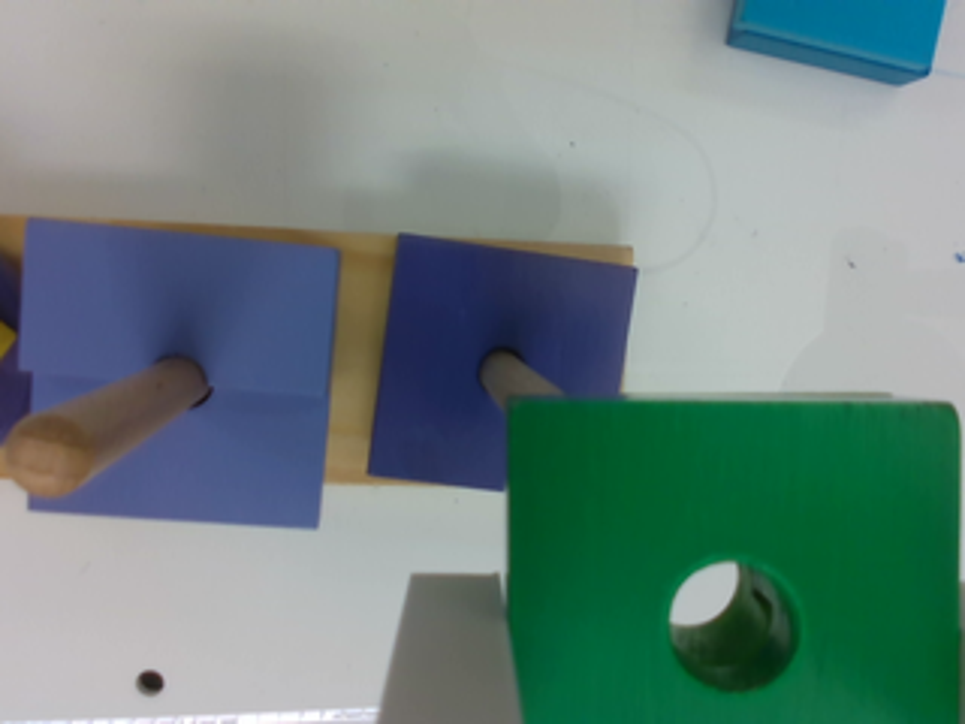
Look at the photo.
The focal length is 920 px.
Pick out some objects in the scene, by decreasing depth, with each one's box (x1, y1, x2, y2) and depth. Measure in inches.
1. blue square block: [727, 0, 944, 84], 12.4 in
2. wooden peg board: [0, 217, 633, 486], 12.2 in
3. blue square block: [368, 235, 636, 489], 11.6 in
4. blue square block: [21, 220, 338, 528], 9.3 in

